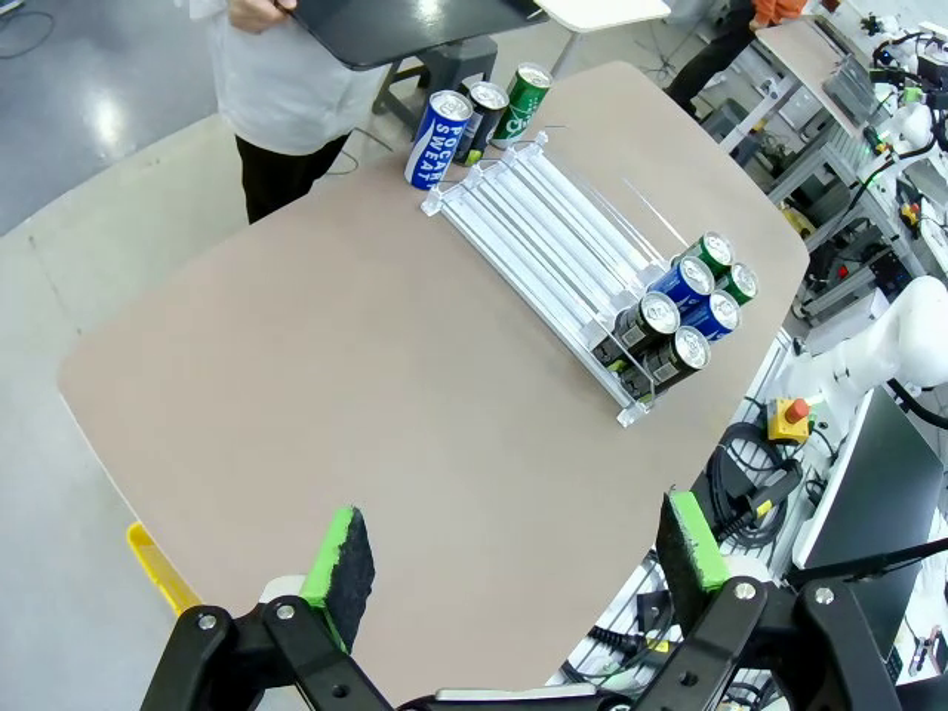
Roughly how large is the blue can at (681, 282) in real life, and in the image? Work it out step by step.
Actual span ≈ 5.0 cm
Edge pixels: (670, 270), (700, 302)
Span in the image = √((700 - 670)² + (302 - 270)²) = 44 px
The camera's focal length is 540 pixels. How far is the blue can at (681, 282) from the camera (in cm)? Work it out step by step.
Distance = focal length × actual span / span in the image = 540 × 5.0 / 44 = 61.4 cm
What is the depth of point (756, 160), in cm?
267.5
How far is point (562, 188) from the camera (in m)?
0.756
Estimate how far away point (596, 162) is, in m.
0.821
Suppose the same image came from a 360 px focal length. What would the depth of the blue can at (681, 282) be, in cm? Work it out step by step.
Distance = focal length × actual span / span in the image = 360 × 5.0 / 44 = 40.9 cm
